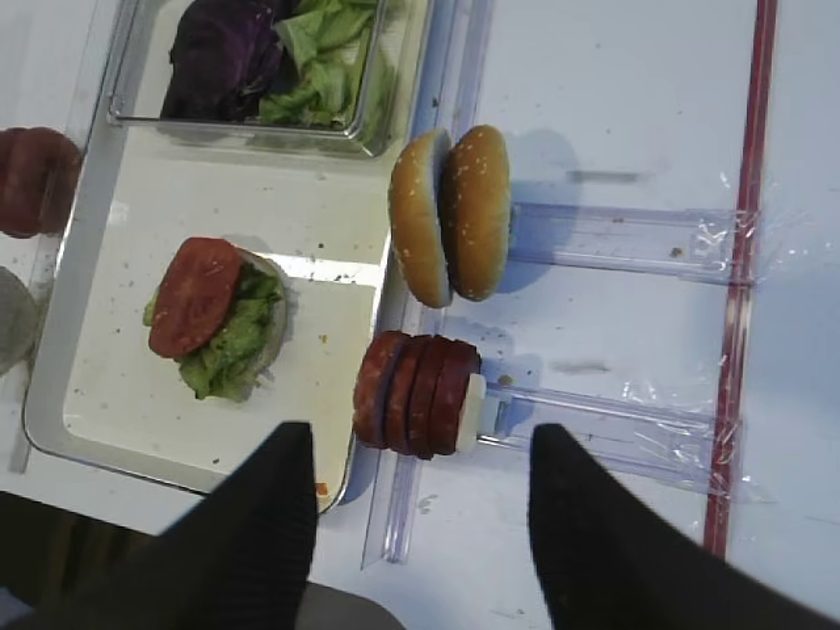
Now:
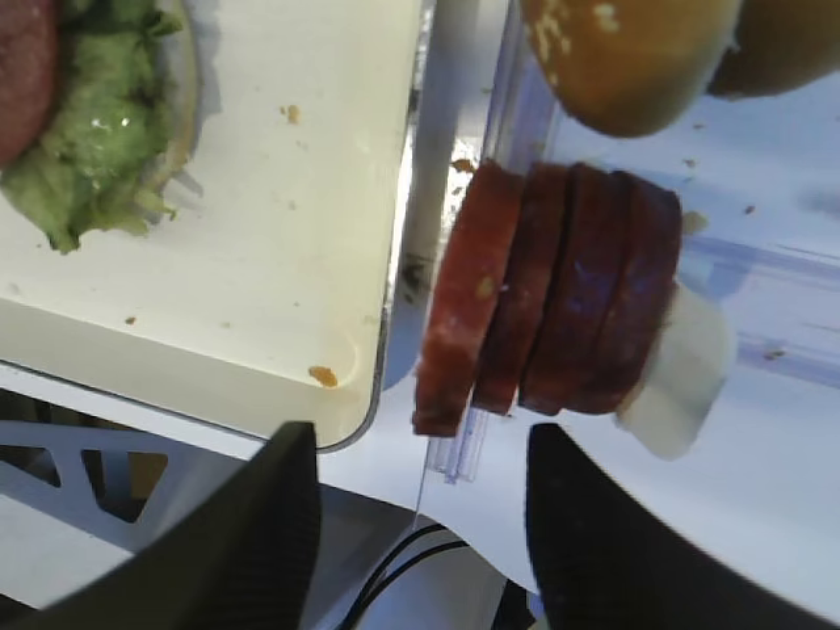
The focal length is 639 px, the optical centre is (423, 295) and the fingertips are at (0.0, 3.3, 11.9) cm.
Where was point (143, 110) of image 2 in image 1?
[259, 328]
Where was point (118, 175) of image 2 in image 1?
[241, 356]
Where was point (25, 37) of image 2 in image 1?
[220, 296]
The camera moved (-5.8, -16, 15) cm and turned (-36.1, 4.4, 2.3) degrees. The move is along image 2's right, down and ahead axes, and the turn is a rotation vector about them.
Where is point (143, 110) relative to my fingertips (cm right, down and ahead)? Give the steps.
Match in image 1: (259, 328)
Lens distortion: small
With the camera's turn undone = (259, 328) rotated by (36.1, -4.4, -2.3) degrees = (159, -117)
Shift in y = -117 − 110 = -227 px
Pixels from centre = -117 − 295 = -412 px
Depth = (focal length × move down − pixels from centre × move ahead) / shift = (639 × (-16) − (-412) × 15) / (-227) = (-10224 − (-6180)) / (-227) = -4044 / (-227) = 17.8 cm
Right of the camera = (x − centre x) × depth / focal length = (143 − 423) × 17.8 / 639 = -7.8 cm
Down from the camera = (y − centre y) × depth / focal length = (110 − 295) × 17.8 / 639 = -5.2 cm
From the fingertips = (right, down, depth) − fingertips = (-7.8, -5.2, 17.8) − (0.0, 3.3, 11.9) = (-7.8, -8.5, 5.9) cm
Between the fingers? no
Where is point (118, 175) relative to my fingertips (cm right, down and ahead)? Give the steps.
Match in image 1: (241, 356)
Lens distortion: small
With the camera's turn undone = (241, 356) rotated by (36.1, -4.4, -2.3) degrees = (146, -78)
Shift in y = -78 − 175 = -253 px
Pixels from centre = -78 − 295 = -373 px
Depth = (focal length × move down − pixels from centre × move ahead) / shift = (639 × (-16) − (-373) × 15) / (-253) = (-10224 − (-5595)) / (-253) = -4629 / (-253) = 18.3 cm
Right of the camera = (x − centre x) × depth / focal length = (118 − 423) × 18.3 / 639 = -8.7 cm
Down from the camera = (y − centre y) × depth / focal length = (175 − 295) × 18.3 / 639 = -3.4 cm
From the fingertips = (right, down, depth) − fingertips = (-8.7, -3.4, 18.3) − (0.0, 3.3, 11.9) = (-8.7, -6.7, 6.4) cm
Between the fingers? no
